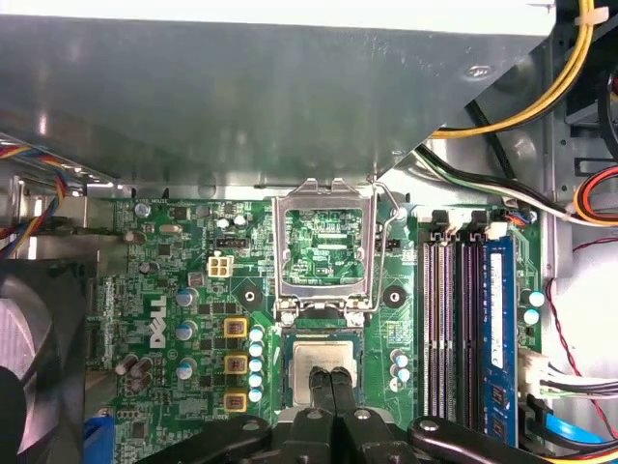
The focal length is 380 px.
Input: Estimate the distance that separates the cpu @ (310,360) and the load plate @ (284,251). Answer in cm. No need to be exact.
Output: 6 centimetres
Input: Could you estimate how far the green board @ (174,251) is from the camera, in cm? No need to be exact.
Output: 20 centimetres
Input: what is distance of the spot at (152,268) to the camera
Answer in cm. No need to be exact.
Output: 19 centimetres
